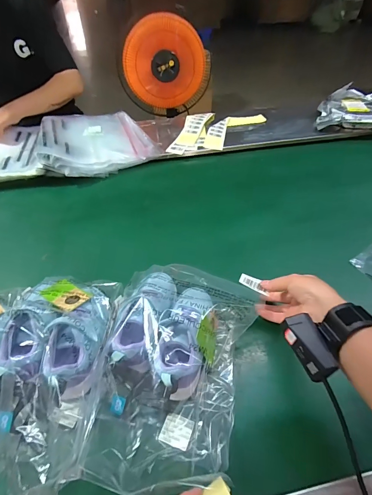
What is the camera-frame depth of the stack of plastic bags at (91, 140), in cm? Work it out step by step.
Edge pixels: (37, 157), (160, 149)
Physical span across the view ≈ 36.4 cm
Span in the image = sqrt((160 - 37)^2 + (157 - 149)^2) = 123 px
Focal length ≈ 310 px
Depth = focal length * physical span / span in the image = 310 * 36.4 / 123 = 91.7 cm
